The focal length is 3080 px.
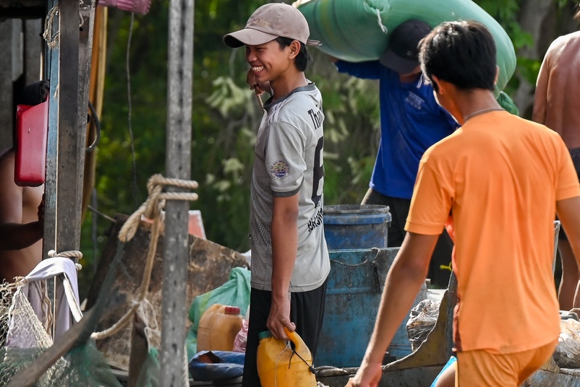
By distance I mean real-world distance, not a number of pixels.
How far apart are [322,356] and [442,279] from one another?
5640 millimetres

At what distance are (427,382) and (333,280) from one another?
0.94 metres

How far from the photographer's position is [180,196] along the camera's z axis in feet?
30.9

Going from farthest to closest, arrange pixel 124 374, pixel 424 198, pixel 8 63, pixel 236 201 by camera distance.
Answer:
pixel 236 201 → pixel 8 63 → pixel 124 374 → pixel 424 198

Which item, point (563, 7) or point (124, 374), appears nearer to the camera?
point (124, 374)

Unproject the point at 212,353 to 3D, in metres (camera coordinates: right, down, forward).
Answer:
(-0.42, 0.87, 16.75)

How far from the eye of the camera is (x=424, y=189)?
9.89 m

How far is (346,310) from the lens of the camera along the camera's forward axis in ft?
55.4

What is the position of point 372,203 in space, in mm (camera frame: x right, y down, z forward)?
(513, 65, 19079)

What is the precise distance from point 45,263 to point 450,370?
1612 mm

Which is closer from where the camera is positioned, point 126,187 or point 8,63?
point 8,63

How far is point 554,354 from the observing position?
49.2 ft

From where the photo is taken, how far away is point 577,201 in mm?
10078

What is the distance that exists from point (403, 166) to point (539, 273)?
8.66 m

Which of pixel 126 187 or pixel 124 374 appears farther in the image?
pixel 126 187

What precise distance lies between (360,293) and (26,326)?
572cm

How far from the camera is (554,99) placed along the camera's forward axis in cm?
1792

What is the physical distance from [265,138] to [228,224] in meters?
21.5

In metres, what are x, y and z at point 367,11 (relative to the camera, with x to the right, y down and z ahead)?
(0.46, -1.07, 18.09)

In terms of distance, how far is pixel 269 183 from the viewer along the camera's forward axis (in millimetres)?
12268

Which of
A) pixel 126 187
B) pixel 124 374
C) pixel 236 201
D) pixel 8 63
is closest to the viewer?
pixel 124 374

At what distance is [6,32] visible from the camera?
24344 mm

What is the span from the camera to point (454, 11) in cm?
1844
